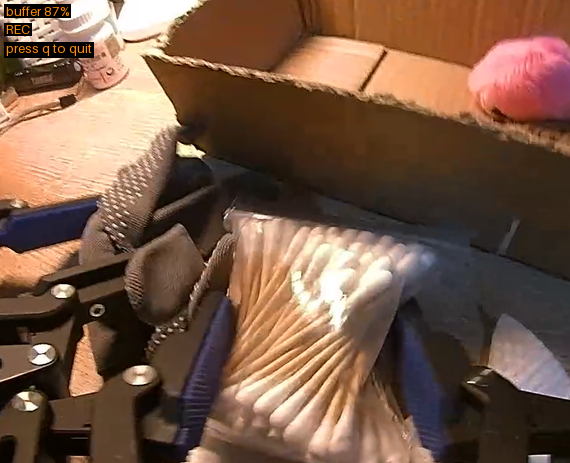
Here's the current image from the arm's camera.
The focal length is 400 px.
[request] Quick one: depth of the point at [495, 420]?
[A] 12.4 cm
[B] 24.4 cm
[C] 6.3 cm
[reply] [C]
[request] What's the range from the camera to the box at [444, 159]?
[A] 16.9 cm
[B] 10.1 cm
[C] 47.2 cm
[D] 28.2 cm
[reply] [B]
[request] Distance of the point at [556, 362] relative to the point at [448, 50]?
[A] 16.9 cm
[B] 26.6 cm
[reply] [A]
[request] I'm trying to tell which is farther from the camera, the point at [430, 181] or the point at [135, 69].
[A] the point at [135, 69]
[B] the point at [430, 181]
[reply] [A]
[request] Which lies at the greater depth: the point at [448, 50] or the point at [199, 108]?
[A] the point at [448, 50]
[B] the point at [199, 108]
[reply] [A]
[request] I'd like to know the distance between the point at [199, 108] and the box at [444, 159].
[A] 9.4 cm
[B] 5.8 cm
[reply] [A]
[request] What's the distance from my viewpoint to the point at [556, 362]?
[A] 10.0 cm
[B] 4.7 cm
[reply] [A]
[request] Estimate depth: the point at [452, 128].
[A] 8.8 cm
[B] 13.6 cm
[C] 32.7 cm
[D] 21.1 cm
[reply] [A]
